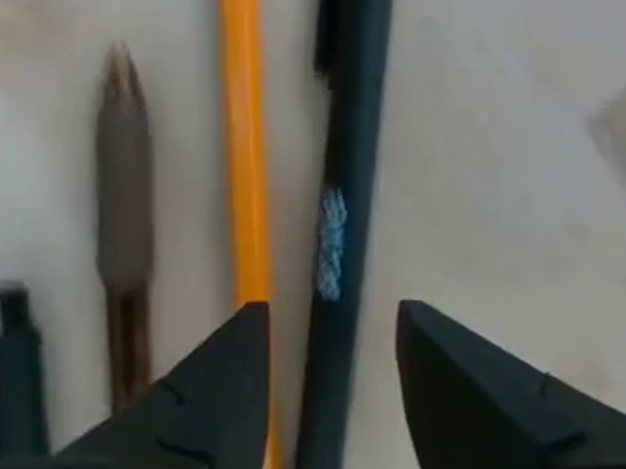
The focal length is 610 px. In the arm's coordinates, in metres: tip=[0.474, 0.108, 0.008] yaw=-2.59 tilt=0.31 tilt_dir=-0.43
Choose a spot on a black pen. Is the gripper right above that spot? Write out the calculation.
Black pen: at (336, 177)
Where the gripper would land: (354, 323)
Gap right in the picture ≈ -0.004 m
Gap up in the picture ≈ 0.028 m
Picture right, in the arm's axes = (cos(yaw), sin(yaw)) = (cos(-2.59), sin(-2.59)) = (-0.852, -0.524)
Picture up, in the arm's axes = (-sin(yaw), cos(yaw)) = (0.524, -0.852)
Move = gap right * picture right + gap up * picture up = -0.004 * (-0.852, -0.524) + 0.028 * (0.524, -0.852) = (0.018, -0.022) m
New position = tip + move = (0.474, 0.108) + (0.018, -0.022) = (0.492, 0.086) m
Length of the move = sqrt(0.018^2 + (-0.022)^2) = 0.028 m
Lined up (within 0.02 m)? 0.028 >= 0.02, so no
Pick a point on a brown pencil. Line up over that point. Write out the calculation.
Brown pencil: at (122, 194)
Where the gripper would land: (354, 323)
Gap right in the picture ≈ -0.046 m
Gap up in the picture ≈ 0.025 m
Picture right, in the arm's axes = (cos(yaw), sin(yaw)) = (cos(-2.59), sin(-2.59)) = (-0.852, -0.524)
Picture up, in the arm's axes = (-sin(yaw), cos(yaw)) = (0.524, -0.852)
Move = gap right * picture right + gap up * picture up = -0.046 * (-0.852, -0.524) + 0.025 * (0.524, -0.852) = (0.052, 0.003) m
New position = tip + move = (0.474, 0.108) + (0.052, 0.003) = (0.526, 0.111) m
Length of the move = sqrt(0.052^2 + 0.003^2) = 0.052 m
Lined up to begin with (within 0.02 m)? 0.052 >= 0.02, so no
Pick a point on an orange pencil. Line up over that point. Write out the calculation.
Orange pencil: at (237, 119)
Where the gripper would land: (354, 323)
Gap right in the picture ≈ -0.023 m
Gap up in the picture ≈ 0.039 m
Picture right, in the arm's axes = (cos(yaw), sin(yaw)) = (cos(-2.59), sin(-2.59)) = (-0.852, -0.524)
Picture up, in the arm's axes = (-sin(yaw), cos(yaw)) = (0.524, -0.852)
Move = gap right * picture right + gap up * picture up = -0.023 * (-0.852, -0.524) + 0.039 * (0.524, -0.852) = (0.040, -0.021) m
New position = tip + move = (0.474, 0.108) + (0.040, -0.021) = (0.514, 0.087) m
Length of the move = sqrt(0.040^2 + (-0.021)^2) = 0.045 m
Lined up to begin with (within 0.02 m)? 0.045 >= 0.02, so no
